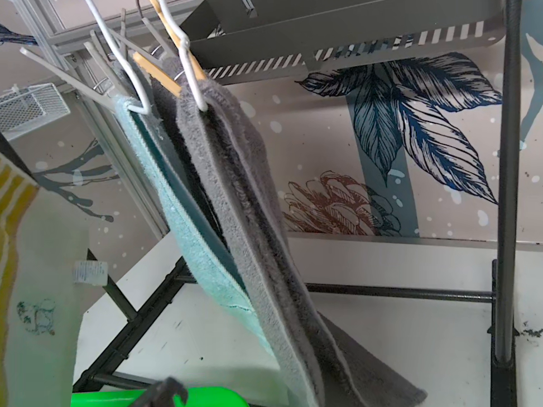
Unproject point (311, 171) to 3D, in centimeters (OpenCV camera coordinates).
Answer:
(8.1, -5.7, 71.1)

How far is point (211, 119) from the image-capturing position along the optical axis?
0.195 m

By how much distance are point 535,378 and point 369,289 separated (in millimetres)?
248

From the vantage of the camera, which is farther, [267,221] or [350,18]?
[350,18]

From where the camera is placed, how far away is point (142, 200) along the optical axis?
0.984 metres

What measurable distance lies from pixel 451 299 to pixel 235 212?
0.415 meters

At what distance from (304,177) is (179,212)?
43.5 cm

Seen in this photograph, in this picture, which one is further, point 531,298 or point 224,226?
point 531,298

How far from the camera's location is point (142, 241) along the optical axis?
1.003 meters

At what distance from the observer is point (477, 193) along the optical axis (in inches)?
21.71

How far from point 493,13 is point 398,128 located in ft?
0.948

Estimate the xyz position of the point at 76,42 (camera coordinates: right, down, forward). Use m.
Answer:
(-0.341, -0.277, 0.783)

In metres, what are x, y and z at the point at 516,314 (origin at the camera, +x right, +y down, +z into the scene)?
(0.318, 0.137, 0.435)

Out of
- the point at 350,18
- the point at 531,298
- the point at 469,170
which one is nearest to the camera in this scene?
the point at 350,18

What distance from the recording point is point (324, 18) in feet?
1.191

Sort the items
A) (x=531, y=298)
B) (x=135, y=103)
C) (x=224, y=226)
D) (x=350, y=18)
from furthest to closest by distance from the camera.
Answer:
(x=531, y=298)
(x=350, y=18)
(x=135, y=103)
(x=224, y=226)

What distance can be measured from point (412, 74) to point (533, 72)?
16.4cm

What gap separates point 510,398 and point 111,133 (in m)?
0.865

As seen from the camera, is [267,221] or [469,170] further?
[469,170]

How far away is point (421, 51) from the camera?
1.103 feet

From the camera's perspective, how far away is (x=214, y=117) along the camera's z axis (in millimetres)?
192

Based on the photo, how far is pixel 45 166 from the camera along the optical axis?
2.769 ft

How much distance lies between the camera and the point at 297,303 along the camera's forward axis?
277mm
